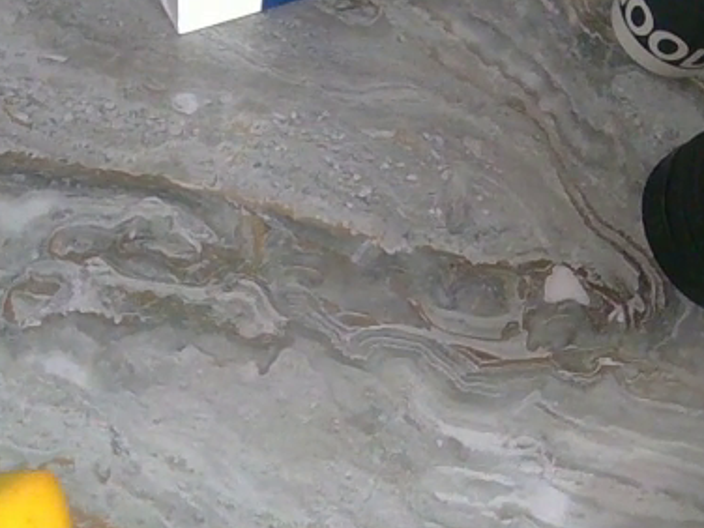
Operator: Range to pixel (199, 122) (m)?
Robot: Around 0.309 meters.
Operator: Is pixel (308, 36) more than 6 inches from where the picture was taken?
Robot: Yes
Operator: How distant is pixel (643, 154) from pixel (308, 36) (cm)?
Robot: Approximately 17.2 centimeters.
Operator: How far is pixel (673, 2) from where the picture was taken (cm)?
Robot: It's about 32.3 centimeters away.
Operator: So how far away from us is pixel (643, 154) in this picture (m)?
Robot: Roughly 0.350 meters.
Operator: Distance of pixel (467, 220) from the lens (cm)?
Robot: Around 31.9 centimeters.
